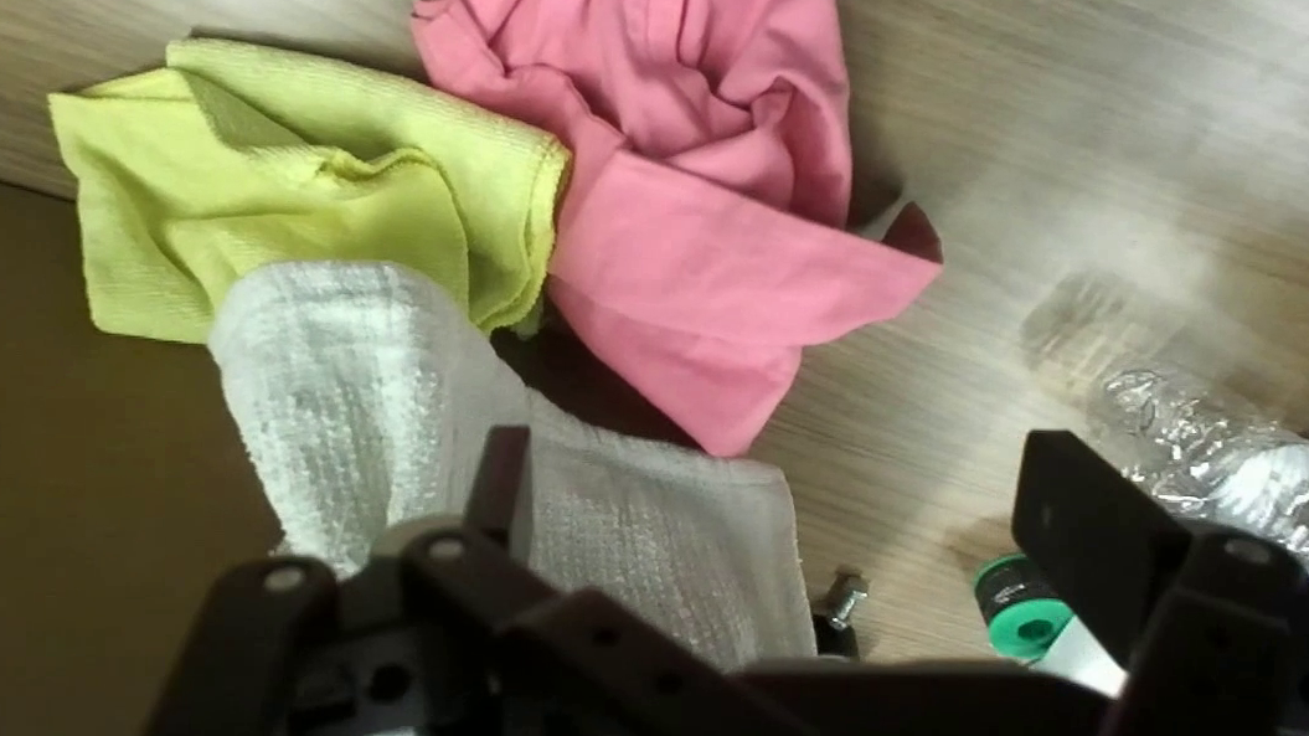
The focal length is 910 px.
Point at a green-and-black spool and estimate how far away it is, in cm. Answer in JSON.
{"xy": [1025, 608], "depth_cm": 48.7}
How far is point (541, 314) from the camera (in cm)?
39.8
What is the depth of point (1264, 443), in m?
0.408
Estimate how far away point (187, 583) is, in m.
0.270
